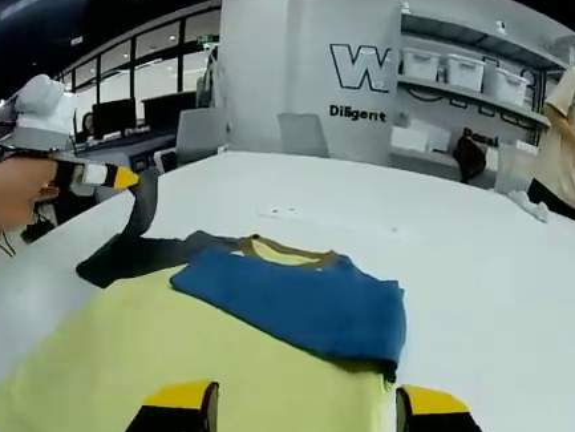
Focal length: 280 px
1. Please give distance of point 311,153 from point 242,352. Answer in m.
1.99 m
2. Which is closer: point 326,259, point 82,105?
Point 326,259
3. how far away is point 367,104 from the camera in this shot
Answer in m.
2.41 m
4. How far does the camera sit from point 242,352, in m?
0.23 m
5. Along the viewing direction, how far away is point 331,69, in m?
2.40 m
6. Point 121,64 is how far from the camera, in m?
3.57 m
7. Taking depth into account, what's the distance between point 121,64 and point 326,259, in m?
5.02 m
